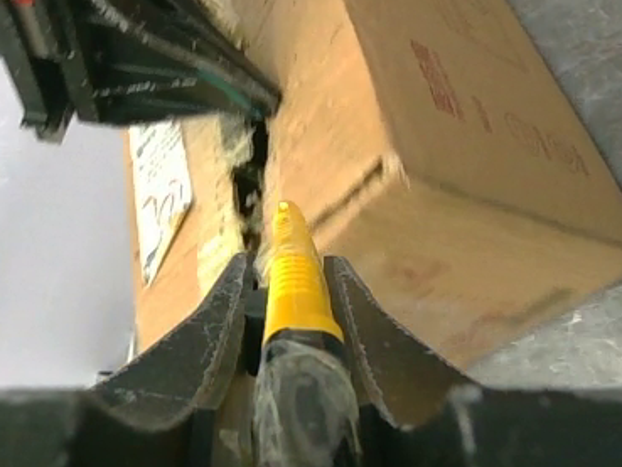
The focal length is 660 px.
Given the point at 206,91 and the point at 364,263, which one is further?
the point at 206,91

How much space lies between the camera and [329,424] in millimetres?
76

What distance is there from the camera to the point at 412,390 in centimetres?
7.8

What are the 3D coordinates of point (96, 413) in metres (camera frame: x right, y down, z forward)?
(-0.012, 0.010, 0.038)

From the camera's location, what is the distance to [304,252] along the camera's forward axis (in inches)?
5.11

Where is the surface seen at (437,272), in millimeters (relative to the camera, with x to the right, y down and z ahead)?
(51, 15, 271)

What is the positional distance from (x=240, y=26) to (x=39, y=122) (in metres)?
0.110

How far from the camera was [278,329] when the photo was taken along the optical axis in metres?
0.092

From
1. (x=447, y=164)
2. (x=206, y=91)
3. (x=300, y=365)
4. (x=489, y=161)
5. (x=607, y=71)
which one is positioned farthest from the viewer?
(x=607, y=71)

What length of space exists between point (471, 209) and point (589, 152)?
0.143 m

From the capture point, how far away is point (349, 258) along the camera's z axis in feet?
0.801

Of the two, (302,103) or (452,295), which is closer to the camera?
(302,103)

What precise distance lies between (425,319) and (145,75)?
0.553 ft

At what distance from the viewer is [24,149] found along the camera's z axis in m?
0.757

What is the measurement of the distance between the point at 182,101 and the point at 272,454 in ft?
0.761

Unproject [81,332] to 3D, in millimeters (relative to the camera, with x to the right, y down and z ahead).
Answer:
(-279, 120, 808)

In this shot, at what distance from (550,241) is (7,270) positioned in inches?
25.76

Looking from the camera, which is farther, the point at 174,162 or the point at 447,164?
the point at 174,162

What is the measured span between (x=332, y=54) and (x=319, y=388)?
0.640 feet

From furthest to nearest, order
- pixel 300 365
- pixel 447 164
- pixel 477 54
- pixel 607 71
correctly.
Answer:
pixel 607 71, pixel 477 54, pixel 447 164, pixel 300 365

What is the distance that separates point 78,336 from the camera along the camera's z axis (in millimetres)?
806

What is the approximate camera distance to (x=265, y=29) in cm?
30.0

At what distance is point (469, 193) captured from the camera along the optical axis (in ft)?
0.759
